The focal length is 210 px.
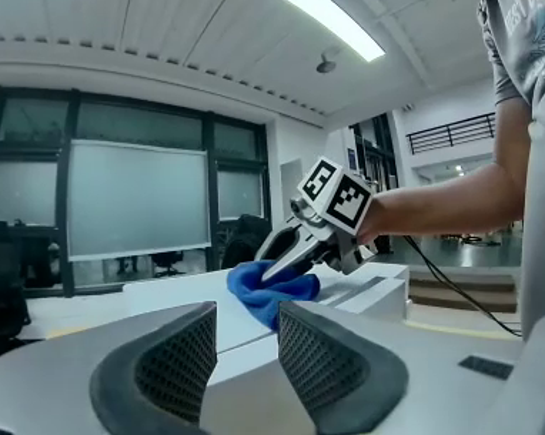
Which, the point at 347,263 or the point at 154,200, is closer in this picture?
the point at 347,263

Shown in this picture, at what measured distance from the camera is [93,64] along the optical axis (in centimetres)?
141.8

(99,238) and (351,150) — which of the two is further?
(351,150)

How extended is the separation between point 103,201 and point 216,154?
156.3 centimetres

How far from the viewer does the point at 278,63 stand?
224.1 centimetres

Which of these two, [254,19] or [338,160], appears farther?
[338,160]

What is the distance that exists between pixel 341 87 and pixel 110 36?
9.969 feet

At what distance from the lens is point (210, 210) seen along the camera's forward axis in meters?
2.73

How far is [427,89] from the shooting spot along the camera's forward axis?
2449 mm

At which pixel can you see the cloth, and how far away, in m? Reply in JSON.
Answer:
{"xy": [264, 291], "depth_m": 0.260}

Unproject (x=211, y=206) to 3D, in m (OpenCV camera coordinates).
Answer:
(-0.791, -0.144, 2.733)

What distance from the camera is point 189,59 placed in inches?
77.02

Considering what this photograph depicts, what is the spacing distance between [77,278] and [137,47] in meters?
2.60

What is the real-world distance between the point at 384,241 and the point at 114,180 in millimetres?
4465

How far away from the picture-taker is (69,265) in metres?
1.63

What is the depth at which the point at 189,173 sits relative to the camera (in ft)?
8.55

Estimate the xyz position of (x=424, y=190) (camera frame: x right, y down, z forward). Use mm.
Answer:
(212, -34, 270)

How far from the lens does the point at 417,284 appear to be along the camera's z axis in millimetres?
2606
